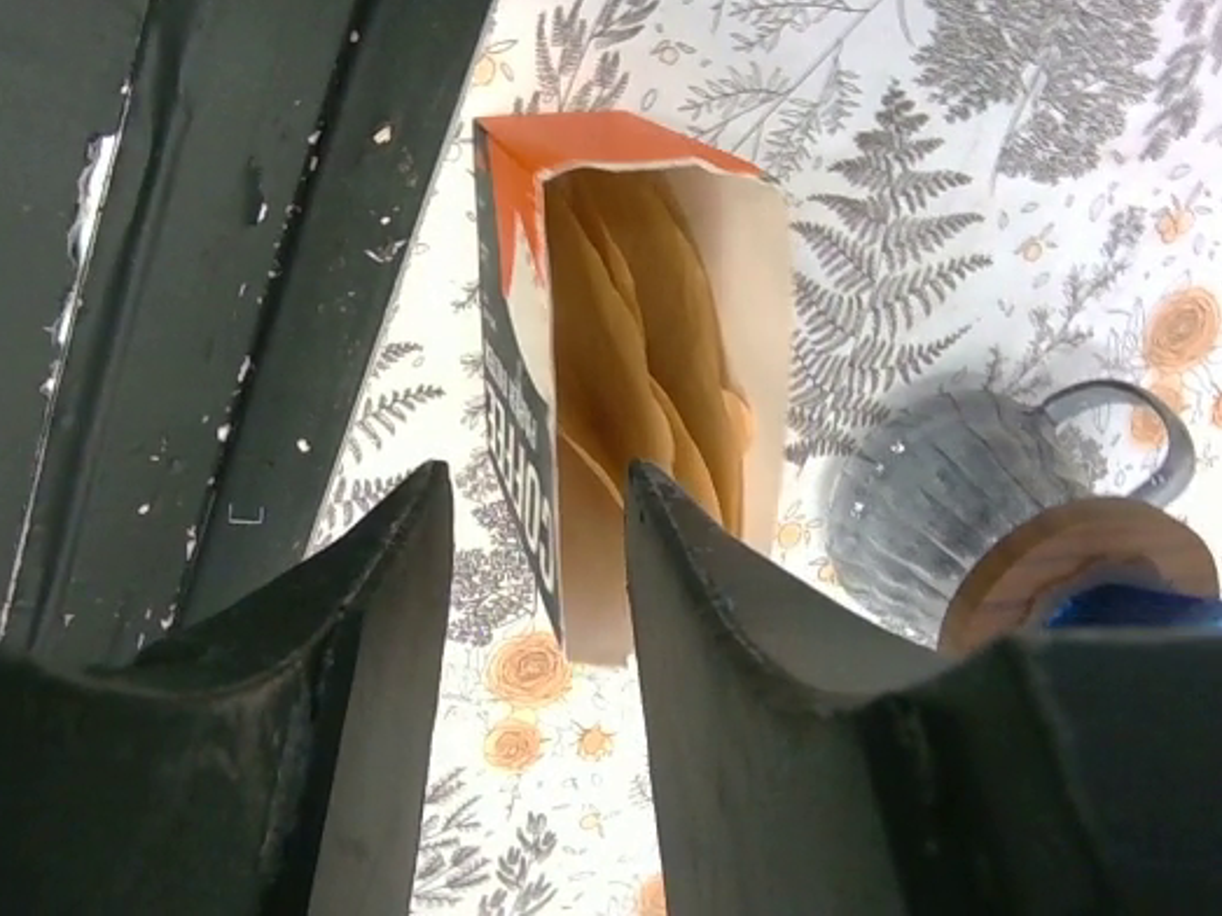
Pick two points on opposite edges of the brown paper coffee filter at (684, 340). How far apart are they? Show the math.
Physical size ≈ 2.1 cm
Opposite edges: (648, 355), (717, 327)
Apparent size = √((717 - 648)² + (355 - 327)²) = 74 px
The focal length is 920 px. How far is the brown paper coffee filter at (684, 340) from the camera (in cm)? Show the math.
Distance = focal length · physical size / apparent size = 920 · 2.1 / 74 = 26.1 cm
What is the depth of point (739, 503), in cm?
24.9
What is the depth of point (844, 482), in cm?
38.4
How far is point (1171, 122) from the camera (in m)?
0.370
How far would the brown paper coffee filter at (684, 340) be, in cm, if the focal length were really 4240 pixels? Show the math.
Distance = focal length · physical size / apparent size = 4240 · 2.1 / 74 = 120.3 cm
